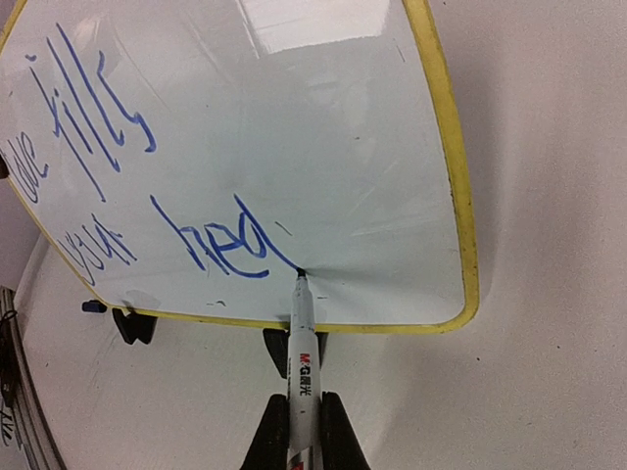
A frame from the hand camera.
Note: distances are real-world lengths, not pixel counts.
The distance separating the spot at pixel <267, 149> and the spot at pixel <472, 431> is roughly 151 mm.
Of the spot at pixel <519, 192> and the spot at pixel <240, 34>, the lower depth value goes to the spot at pixel <240, 34>.
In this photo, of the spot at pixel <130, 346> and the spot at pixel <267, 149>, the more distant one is the spot at pixel <130, 346>.
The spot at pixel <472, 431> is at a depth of 127 mm.
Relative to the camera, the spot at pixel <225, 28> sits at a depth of 86 mm.
